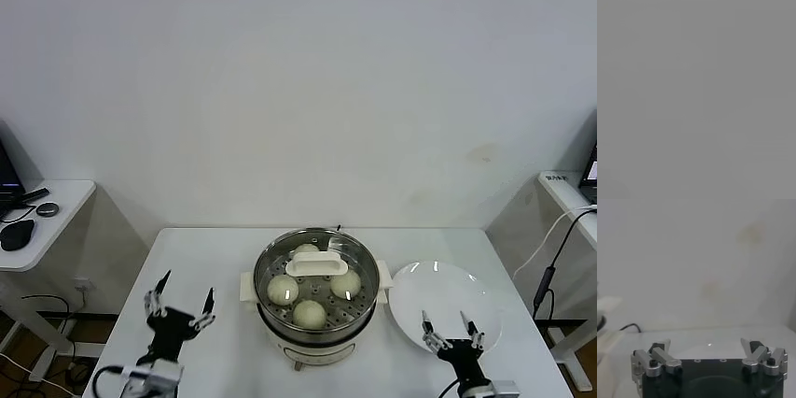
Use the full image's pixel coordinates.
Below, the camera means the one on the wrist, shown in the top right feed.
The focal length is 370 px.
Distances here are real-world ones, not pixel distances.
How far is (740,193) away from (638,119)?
0.22 metres

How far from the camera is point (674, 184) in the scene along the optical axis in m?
0.65

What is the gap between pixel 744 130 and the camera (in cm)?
62.8

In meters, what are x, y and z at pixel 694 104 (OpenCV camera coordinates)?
(-0.002, 0.008, 0.638)

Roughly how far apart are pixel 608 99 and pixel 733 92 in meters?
0.21

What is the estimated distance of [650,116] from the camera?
0.65 m

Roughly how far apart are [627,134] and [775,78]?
27.3 centimetres

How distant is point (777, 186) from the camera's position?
0.62 m

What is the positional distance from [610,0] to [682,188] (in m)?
0.34

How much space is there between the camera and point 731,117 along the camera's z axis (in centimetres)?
63.0

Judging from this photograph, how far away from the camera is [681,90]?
2.099ft

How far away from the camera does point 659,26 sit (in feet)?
2.10

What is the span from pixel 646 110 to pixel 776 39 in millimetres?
253

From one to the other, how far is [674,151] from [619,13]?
24.8 cm

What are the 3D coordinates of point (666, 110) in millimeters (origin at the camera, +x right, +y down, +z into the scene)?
(-49, 20, 645)

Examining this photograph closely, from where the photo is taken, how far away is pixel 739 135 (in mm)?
630

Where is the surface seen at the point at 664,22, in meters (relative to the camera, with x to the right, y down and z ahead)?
(-0.051, -0.127, 0.638)

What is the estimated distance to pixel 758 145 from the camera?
0.63 meters
